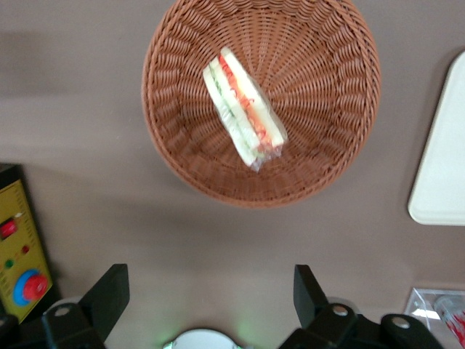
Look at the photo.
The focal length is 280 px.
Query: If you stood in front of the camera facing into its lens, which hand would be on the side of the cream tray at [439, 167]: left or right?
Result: Left.
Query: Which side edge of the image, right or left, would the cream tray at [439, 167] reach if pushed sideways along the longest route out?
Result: Left.
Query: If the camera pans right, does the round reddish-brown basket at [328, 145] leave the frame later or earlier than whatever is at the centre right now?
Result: Later.
